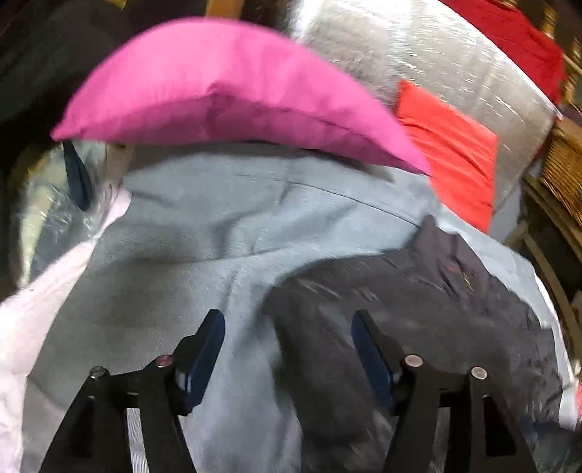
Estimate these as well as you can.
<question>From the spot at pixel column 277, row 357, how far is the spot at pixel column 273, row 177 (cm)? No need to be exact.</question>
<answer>~20 cm</answer>
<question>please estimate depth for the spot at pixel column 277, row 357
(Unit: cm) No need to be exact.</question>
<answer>~17 cm</answer>
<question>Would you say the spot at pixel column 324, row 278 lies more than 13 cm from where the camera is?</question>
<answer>Yes</answer>
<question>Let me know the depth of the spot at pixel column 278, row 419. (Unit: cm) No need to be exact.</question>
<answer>~13 cm</answer>
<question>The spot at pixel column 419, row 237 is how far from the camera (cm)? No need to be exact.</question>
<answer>~30 cm</answer>
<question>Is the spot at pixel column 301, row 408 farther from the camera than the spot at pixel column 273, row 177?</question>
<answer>No</answer>
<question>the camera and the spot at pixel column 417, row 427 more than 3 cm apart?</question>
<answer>Yes</answer>
